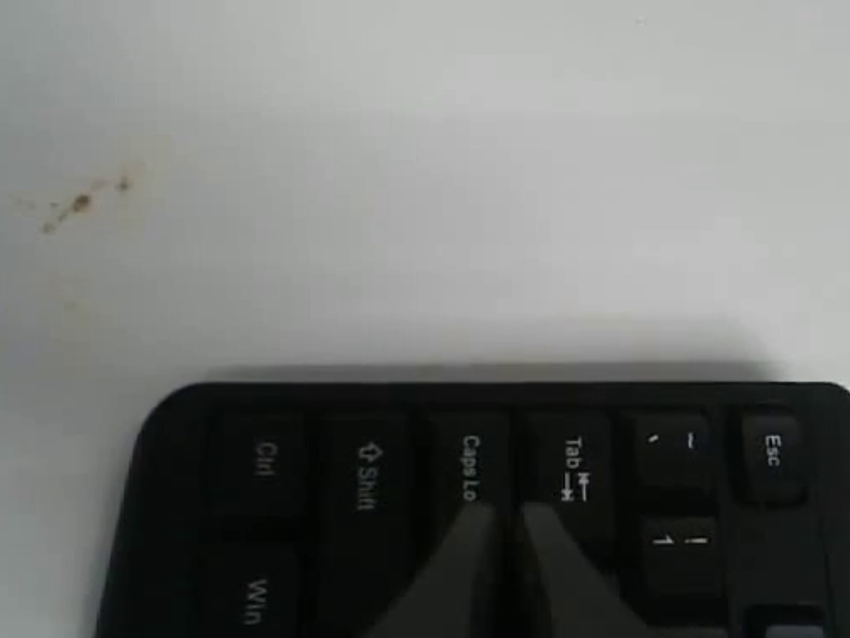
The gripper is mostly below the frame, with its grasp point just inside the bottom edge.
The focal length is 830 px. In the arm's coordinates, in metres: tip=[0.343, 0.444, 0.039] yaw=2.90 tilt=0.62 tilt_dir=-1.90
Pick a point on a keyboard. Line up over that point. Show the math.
Keyboard: at (294, 492)
Where the gripper would land: (483, 605)
Gap right in the image ≈ -0.036 m
Gap up in the image ≈ 0.019 m
Image right, in the arm's axes = (cos(yaw), sin(yaw)) = (cos(2.90), sin(2.90)) = (-0.971, 0.239)
Image up, in the arm's axes = (-sin(yaw), cos(yaw)) = (-0.239, -0.971)
Move = gap right × image right + gap up × image up = -0.036 × (-0.971, 0.239) + 0.019 × (-0.239, -0.971) = (0.030, -0.027) m
Target = tip + move = (0.343, 0.444) + (0.030, -0.027) = (0.373, 0.417) m
Distance to move = √(0.030² + (-0.027)²) = 0.040 m
Lined up to begin with (within 0.02 m)? 0.040 ≥ 0.02, so no
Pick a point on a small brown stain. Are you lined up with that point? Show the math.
Small brown stain: at (75, 204)
Where the gripper would land: (483, 605)
Gap right in the image ≈ -0.091 m
Gap up in the image ≈ 0.084 m
Image right, in the arm's axes = (cos(yaw), sin(yaw)) = (cos(2.90), sin(2.90)) = (-0.971, 0.239)
Image up, in the arm's axes = (-sin(yaw), cos(yaw)) = (-0.239, -0.971)
Move = gap right × image right + gap up × image up = -0.091 × (-0.971, 0.239) + 0.084 × (-0.239, -0.971) = (0.068, -0.103) m
Target = tip + move = (0.343, 0.444) + (0.068, -0.103) = (0.411, 0.341) m
Distance to move = √(0.068² + (-0.103)²) = 0.123 m
Lined up (within 0.02 m)? 0.123 ≥ 0.02, so no
